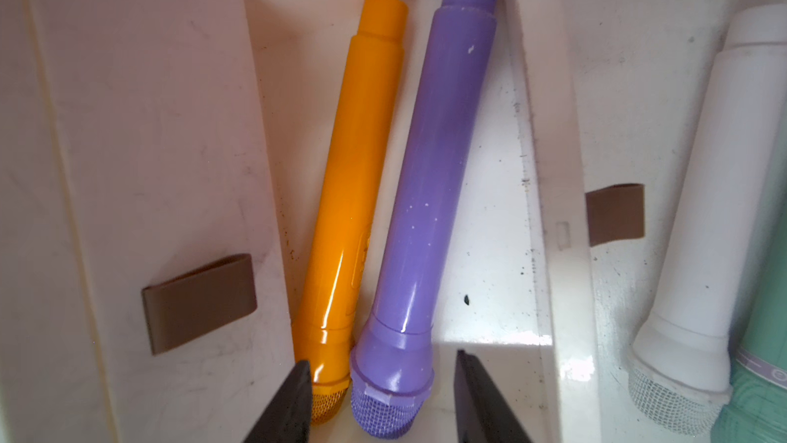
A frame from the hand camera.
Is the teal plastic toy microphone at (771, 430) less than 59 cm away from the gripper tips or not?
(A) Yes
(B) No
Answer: (A)
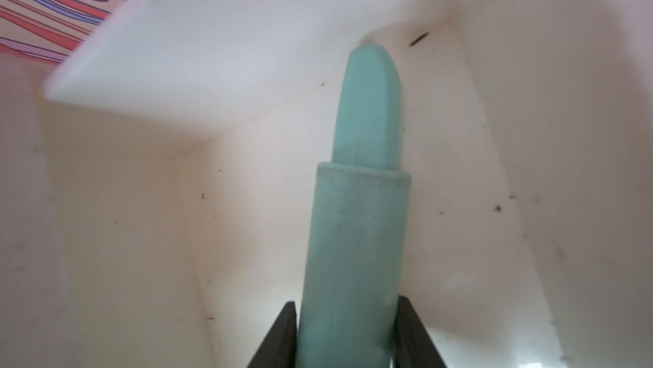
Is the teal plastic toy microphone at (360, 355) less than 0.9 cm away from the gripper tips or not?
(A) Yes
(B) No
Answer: (B)
